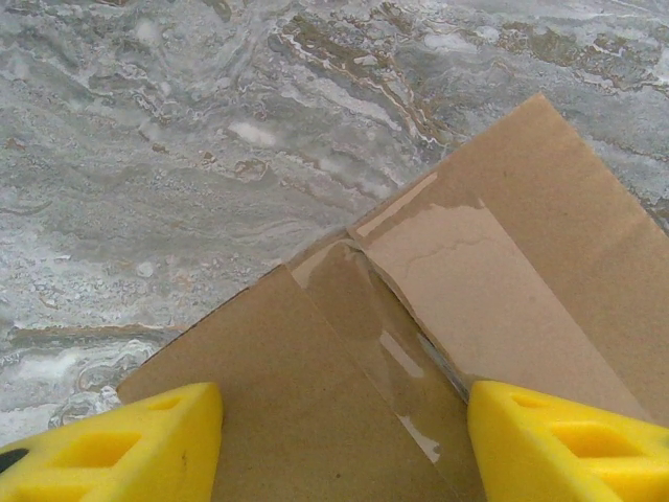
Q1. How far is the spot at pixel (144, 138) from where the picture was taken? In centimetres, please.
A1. 27.8 centimetres

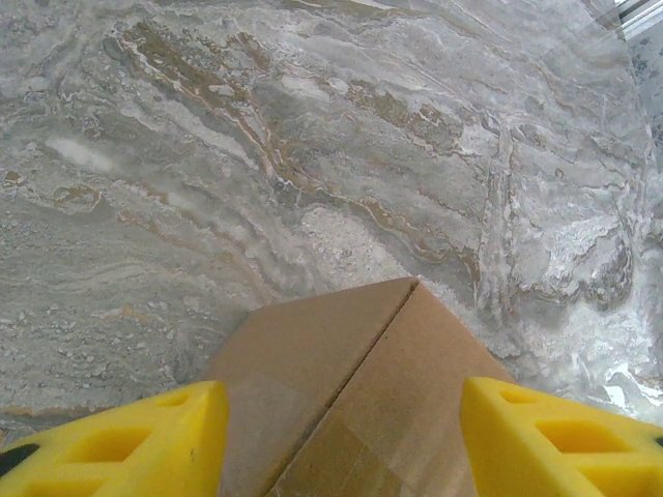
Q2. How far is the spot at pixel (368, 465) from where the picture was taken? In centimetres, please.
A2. 10.2 centimetres

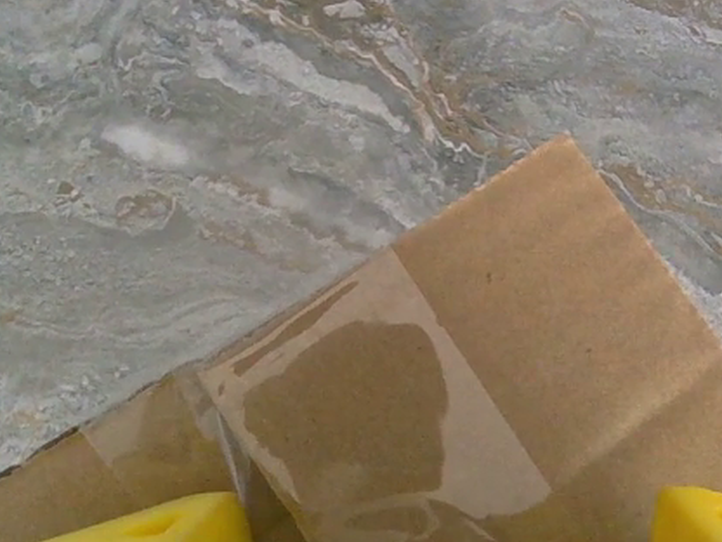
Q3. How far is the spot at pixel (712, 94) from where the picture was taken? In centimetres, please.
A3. 28.3 centimetres

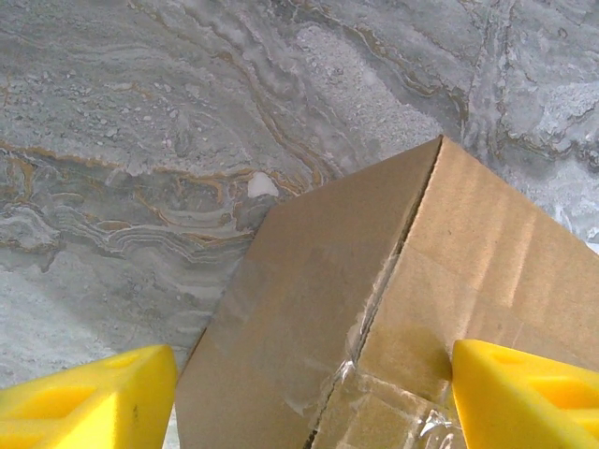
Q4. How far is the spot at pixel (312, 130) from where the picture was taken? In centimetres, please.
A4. 26.8 centimetres

